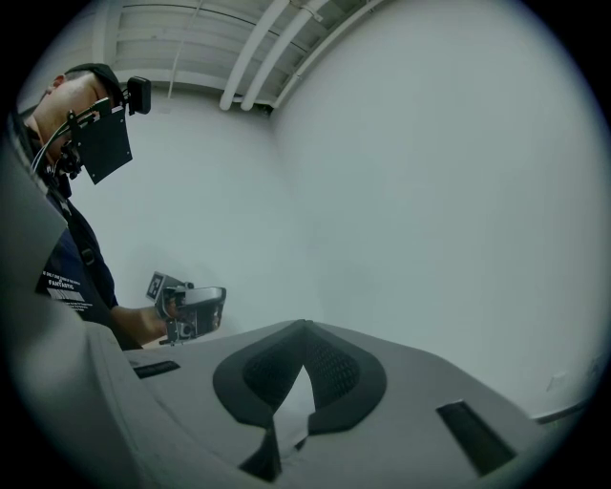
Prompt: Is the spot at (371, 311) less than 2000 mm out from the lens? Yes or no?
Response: Yes.

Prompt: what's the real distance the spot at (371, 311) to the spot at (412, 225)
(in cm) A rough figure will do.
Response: Roughly 55 cm.

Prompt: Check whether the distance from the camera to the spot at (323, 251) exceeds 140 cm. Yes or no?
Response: No.

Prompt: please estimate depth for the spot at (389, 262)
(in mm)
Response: Roughly 705 mm.

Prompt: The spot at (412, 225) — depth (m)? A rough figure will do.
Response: Roughly 0.60 m.

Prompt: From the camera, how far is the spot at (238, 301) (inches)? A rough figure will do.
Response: Roughly 28 in.

